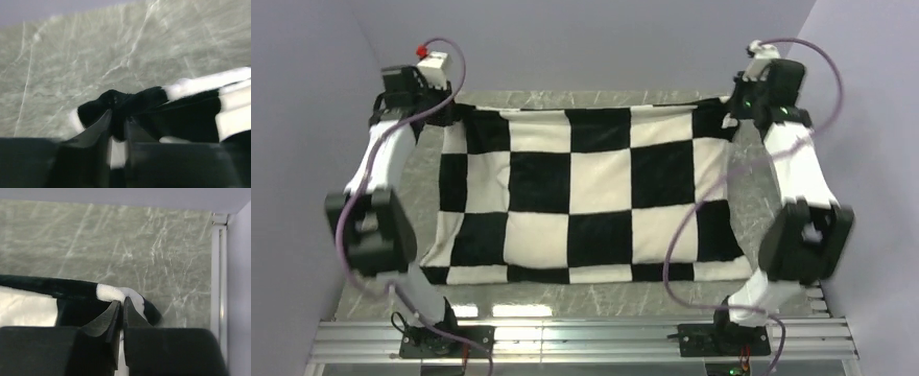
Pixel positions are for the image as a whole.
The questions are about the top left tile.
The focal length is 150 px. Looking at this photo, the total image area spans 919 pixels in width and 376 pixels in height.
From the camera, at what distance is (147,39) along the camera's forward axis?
0.355 meters

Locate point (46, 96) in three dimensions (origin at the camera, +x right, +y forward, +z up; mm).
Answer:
(-168, 327, -4)

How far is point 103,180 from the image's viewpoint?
3.55 inches

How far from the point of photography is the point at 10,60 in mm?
332

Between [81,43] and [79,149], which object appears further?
[81,43]

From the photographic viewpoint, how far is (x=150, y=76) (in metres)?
0.343

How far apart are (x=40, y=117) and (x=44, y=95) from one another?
0.155ft

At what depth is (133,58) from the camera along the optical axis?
0.346 meters

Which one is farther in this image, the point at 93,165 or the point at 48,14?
the point at 48,14

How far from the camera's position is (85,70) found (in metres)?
0.338

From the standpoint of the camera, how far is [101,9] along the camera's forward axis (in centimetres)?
35.8

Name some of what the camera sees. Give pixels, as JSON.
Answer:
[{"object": "pillowcase", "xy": [188, 113]}]

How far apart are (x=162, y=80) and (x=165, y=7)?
0.597 feet

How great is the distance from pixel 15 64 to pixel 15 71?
0.016 meters

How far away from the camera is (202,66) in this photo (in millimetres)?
354

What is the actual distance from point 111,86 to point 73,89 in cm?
8.3

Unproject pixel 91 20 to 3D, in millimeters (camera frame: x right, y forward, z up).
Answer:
(-76, 353, 173)

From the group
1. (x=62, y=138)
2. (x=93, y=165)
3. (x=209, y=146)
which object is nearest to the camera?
(x=209, y=146)
